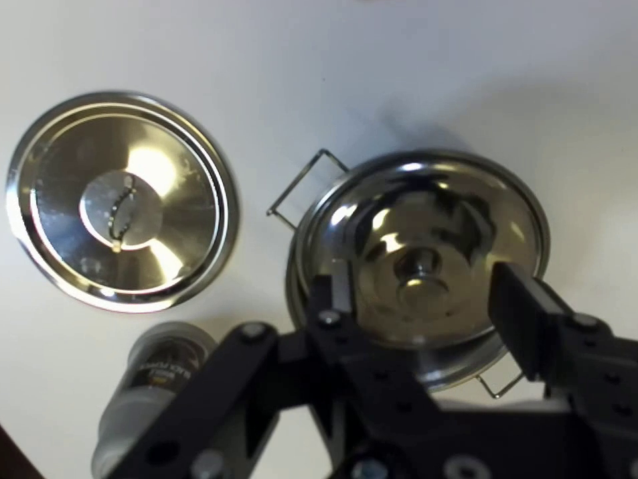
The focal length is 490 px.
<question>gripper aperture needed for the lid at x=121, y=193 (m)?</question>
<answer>0.098</answer>
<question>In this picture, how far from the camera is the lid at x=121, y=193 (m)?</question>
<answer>0.213</answer>
